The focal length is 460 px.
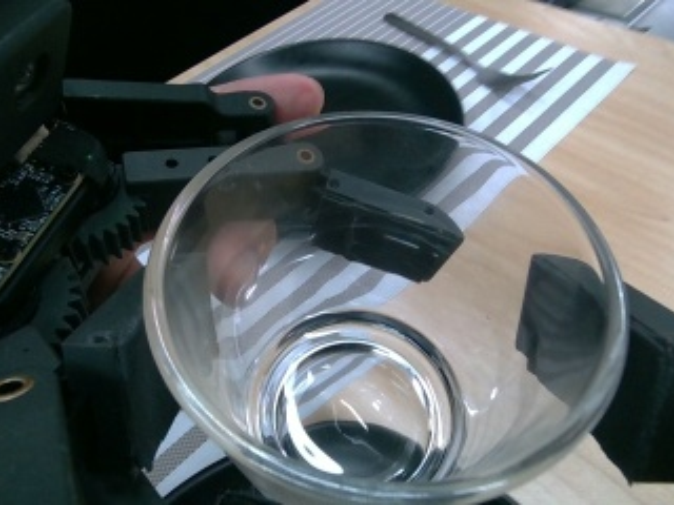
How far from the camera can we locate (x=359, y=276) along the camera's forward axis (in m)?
0.118

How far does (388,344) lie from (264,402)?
0.126ft

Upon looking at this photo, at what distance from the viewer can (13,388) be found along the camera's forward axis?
0.196 feet

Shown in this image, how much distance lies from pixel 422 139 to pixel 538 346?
0.048 metres

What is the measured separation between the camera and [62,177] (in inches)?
3.70

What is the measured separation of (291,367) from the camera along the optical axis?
12.4cm

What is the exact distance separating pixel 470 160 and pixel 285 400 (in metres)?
0.075

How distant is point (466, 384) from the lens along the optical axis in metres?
0.115

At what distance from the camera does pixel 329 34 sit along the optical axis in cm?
44.8

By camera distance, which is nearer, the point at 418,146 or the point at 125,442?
the point at 125,442

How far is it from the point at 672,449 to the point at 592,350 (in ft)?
0.062

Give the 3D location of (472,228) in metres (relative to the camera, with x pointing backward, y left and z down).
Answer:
(-0.099, -0.029, -0.005)

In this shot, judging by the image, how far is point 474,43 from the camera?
41.3 cm

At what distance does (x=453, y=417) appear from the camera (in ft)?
0.374

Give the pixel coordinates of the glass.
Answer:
(378, 316)

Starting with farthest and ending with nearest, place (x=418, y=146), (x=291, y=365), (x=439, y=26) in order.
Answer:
(x=439, y=26)
(x=291, y=365)
(x=418, y=146)

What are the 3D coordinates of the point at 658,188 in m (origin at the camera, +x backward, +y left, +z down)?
(-0.297, -0.206, -0.041)
